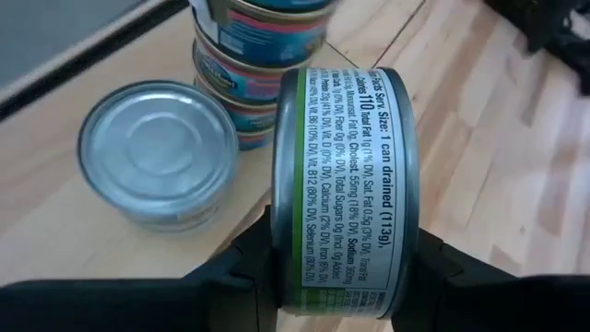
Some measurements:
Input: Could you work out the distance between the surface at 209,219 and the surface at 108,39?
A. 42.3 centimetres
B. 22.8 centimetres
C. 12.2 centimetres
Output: B. 22.8 centimetres
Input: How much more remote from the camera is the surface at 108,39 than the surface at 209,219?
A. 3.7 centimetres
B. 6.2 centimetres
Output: B. 6.2 centimetres
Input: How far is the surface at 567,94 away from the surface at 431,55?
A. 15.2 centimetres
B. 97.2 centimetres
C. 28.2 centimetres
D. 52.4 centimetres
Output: C. 28.2 centimetres
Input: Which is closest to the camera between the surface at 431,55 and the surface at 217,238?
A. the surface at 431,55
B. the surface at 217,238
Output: B. the surface at 217,238
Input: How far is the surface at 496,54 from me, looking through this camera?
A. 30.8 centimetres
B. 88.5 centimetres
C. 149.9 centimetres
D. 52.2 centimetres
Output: D. 52.2 centimetres
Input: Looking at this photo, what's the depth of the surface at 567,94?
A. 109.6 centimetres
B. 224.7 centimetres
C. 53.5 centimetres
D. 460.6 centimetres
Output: C. 53.5 centimetres
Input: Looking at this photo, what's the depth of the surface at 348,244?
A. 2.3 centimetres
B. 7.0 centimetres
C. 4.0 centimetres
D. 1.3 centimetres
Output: B. 7.0 centimetres
